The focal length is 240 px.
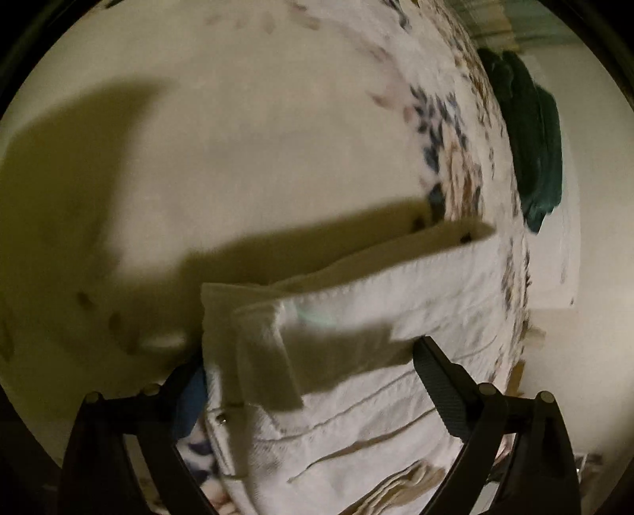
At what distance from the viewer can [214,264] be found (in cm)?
7.7

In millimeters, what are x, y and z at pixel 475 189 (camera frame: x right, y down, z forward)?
(170, -86, 217)

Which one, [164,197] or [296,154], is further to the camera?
[296,154]

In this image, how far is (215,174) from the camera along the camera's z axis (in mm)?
71

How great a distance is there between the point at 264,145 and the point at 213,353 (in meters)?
0.07

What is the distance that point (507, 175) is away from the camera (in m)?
0.45

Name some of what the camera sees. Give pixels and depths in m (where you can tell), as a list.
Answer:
- small metal button (223, 418): 0.075 m
- dark green garment (531, 134)
- floral bedspread (455, 130): 0.180 m

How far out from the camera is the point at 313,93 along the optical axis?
3.32 inches

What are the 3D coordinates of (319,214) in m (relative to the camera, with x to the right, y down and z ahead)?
(0.000, -0.021, 0.094)

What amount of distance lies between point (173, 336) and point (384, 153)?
123 millimetres

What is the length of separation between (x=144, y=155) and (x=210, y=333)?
0.06 m

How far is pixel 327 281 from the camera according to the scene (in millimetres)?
92

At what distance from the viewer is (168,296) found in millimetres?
69

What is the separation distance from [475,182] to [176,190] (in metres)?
0.27

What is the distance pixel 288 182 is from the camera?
0.09 m

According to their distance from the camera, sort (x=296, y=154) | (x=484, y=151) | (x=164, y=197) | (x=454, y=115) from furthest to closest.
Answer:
1. (x=484, y=151)
2. (x=454, y=115)
3. (x=296, y=154)
4. (x=164, y=197)

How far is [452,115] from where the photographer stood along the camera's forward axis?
17.8 cm
